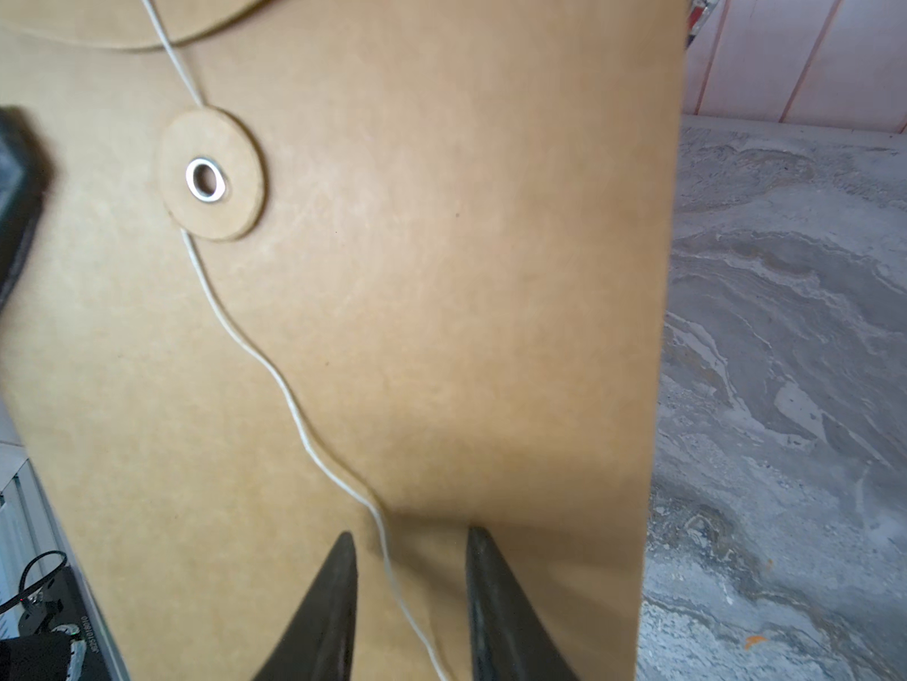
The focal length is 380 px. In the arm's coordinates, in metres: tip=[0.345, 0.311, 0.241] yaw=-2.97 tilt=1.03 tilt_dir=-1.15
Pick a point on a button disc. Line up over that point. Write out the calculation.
Button disc: at (211, 176)
Spot straight below the gripper: (418, 553)
Error right in the image ≈ -0.019 m
Error up in the image ≈ 0.063 m
Image right, in the arm's axes = (cos(yaw), sin(yaw)) = (cos(-2.97), sin(-2.97)) = (-0.985, -0.171)
Image up, in the arm's axes = (-sin(yaw), cos(yaw)) = (0.171, -0.985)
Move = error right · image right + error up · image up = -0.019 · (-0.985, -0.171) + 0.063 · (0.171, -0.985) = (0.029, -0.059) m
New position = tip + move = (0.345, 0.311) + (0.029, -0.059) = (0.374, 0.252) m
Distance to move = √(0.029² + (-0.059)²) = 0.066 m
Lined up before moving (within 0.02 m)? 0.066 ≥ 0.02, so no
